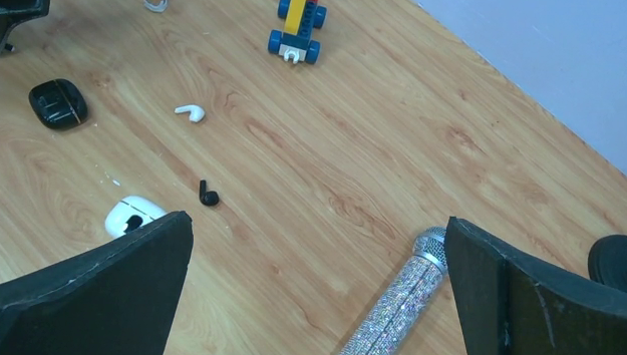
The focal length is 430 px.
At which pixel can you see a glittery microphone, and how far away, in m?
(384, 327), 0.382 m

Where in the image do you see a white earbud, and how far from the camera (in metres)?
(194, 112), 0.470 metres

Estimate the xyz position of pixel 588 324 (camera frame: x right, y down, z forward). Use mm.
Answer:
(43, 23, 64)

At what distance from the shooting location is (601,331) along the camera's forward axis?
6.1 cm

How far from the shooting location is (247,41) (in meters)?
0.542

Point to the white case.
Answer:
(133, 217)

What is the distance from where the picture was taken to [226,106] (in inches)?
19.39

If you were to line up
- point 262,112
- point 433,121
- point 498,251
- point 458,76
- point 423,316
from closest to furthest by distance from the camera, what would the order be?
point 498,251 → point 423,316 → point 262,112 → point 433,121 → point 458,76

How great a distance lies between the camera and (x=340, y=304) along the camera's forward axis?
421 mm

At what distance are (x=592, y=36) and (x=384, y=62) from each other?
0.255m

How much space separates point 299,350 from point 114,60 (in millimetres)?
369

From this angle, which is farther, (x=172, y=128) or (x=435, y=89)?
(x=435, y=89)

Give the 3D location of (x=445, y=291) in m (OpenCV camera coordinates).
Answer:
(0.140, 0.120, 0.449)

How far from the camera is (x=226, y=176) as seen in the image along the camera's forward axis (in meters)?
0.455

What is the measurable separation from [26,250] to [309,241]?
0.253 m

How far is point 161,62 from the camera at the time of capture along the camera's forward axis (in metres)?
0.501

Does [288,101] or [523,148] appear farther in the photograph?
[523,148]

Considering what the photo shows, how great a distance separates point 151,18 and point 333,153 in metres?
0.276

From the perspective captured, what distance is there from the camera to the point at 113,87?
0.474 metres

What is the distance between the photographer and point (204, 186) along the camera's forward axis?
17.42 inches
